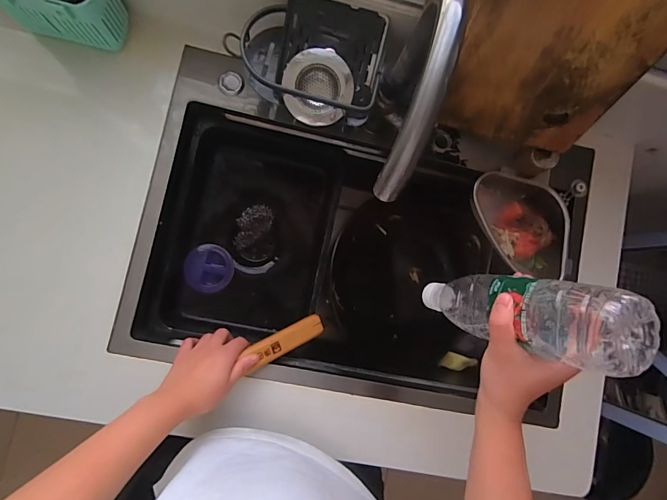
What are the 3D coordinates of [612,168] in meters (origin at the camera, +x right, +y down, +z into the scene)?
(0.470, -0.137, 0.639)

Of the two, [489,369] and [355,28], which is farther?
[355,28]

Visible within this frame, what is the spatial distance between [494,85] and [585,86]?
0.101 m

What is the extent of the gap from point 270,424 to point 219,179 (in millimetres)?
411

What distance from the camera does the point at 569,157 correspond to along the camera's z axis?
651 mm

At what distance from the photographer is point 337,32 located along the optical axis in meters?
0.471

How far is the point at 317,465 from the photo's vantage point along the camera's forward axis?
0.465 metres

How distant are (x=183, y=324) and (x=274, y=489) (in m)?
0.340

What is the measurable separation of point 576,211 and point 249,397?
59.6 centimetres

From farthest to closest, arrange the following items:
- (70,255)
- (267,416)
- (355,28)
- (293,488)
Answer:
1. (70,255)
2. (267,416)
3. (355,28)
4. (293,488)

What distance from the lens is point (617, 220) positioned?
631mm

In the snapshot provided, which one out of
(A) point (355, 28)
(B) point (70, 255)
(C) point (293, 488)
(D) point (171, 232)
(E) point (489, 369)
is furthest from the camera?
(B) point (70, 255)

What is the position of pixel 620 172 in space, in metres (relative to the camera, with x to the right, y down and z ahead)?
(0.481, -0.131, 0.635)

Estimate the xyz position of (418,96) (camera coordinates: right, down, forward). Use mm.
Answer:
(60, -108, 267)

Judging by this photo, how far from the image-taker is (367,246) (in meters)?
0.746

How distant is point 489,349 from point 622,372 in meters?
0.099

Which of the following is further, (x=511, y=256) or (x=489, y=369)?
(x=511, y=256)

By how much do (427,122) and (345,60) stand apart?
25.9 cm

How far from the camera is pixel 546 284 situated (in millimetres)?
316

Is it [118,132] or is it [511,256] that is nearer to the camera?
[511,256]

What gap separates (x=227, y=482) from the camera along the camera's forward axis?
0.384m

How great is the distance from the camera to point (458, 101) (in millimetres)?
540

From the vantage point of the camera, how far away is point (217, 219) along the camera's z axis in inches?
27.03
